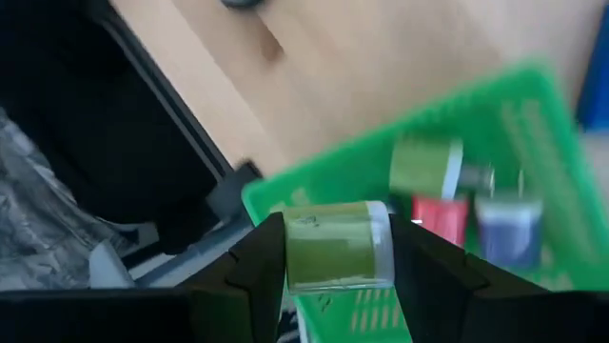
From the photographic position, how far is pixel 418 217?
0.544 ft

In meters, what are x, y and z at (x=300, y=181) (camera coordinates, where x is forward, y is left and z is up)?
(0.180, 0.003, -0.005)

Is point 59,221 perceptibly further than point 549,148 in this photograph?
Yes

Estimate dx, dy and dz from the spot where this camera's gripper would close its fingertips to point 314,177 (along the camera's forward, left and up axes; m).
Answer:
(0.068, 0.006, 0.016)

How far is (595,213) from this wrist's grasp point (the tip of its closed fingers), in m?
0.104

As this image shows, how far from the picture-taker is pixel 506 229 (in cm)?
16.1

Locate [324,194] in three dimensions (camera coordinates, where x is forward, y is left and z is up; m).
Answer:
(0.219, -0.013, -0.016)

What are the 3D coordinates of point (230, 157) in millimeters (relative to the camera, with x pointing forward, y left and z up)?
(251, 61, 12)

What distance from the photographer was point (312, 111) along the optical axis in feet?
0.703

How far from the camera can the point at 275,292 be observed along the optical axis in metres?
0.081

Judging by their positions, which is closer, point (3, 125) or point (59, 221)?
point (3, 125)

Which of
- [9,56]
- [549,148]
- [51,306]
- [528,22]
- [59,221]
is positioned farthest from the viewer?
[59,221]

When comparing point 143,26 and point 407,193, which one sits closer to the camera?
point 407,193

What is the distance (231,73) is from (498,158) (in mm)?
186

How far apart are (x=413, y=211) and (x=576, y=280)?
81 mm

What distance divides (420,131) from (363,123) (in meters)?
0.042

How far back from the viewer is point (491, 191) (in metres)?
0.173

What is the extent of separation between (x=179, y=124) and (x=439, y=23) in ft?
0.685

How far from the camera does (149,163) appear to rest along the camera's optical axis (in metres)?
0.514

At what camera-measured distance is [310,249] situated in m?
0.096

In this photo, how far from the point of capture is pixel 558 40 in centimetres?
15.4

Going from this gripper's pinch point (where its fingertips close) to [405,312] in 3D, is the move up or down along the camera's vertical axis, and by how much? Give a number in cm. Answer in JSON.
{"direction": "down", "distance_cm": 2.1}

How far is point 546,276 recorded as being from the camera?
15.7 centimetres

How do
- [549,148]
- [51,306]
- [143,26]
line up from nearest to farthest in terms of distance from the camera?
[51,306] → [549,148] → [143,26]

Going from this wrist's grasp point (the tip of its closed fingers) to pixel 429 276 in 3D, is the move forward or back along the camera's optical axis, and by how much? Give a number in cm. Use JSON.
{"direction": "back", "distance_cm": 3.6}

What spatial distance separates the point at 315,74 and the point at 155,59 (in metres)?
0.142

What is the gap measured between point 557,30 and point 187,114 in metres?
0.247
